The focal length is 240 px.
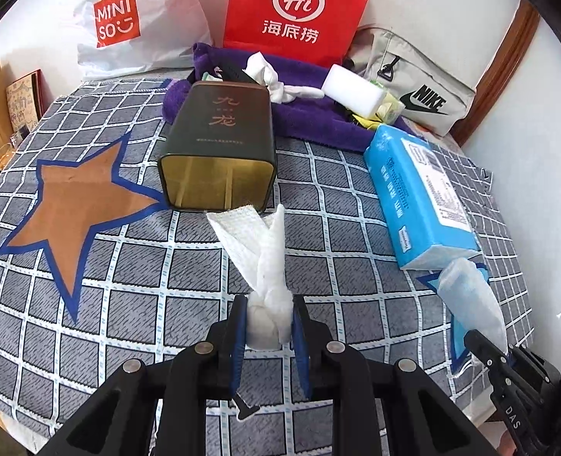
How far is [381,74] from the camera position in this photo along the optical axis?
371 millimetres

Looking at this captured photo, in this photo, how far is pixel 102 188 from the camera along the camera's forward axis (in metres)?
0.17

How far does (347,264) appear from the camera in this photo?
194mm

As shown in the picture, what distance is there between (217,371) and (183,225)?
134mm

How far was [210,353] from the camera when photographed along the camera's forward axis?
0.07 m

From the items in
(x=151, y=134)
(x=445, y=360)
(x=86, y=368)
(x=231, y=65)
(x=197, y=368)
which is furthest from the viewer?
(x=231, y=65)

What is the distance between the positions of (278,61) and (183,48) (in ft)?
0.55

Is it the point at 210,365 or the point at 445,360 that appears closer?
the point at 210,365

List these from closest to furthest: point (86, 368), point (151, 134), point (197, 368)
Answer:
point (197, 368)
point (86, 368)
point (151, 134)

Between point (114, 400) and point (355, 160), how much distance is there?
0.31 meters

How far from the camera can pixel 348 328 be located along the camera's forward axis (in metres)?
0.16

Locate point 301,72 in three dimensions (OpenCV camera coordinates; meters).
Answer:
(0.041, -0.281, 0.362)

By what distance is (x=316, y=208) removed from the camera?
217 mm

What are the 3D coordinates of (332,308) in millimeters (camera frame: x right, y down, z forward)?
(40, 60, 170)

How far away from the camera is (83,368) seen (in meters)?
0.10

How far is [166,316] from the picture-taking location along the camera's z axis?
135 mm

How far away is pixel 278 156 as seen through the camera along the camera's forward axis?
242 millimetres

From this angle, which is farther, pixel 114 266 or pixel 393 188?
pixel 393 188

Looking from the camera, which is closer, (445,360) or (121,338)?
(121,338)

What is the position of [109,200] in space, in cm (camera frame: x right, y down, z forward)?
(-14.7, -2.6, 16.6)

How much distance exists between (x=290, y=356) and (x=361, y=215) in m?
0.15

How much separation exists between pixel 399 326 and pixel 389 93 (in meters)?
0.34

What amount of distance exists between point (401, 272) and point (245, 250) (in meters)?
0.16
